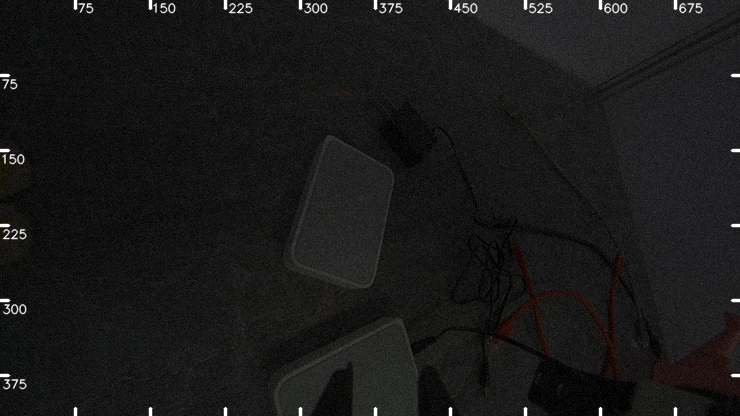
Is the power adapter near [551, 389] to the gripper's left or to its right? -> Right
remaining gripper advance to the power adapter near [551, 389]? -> About 5.8 cm
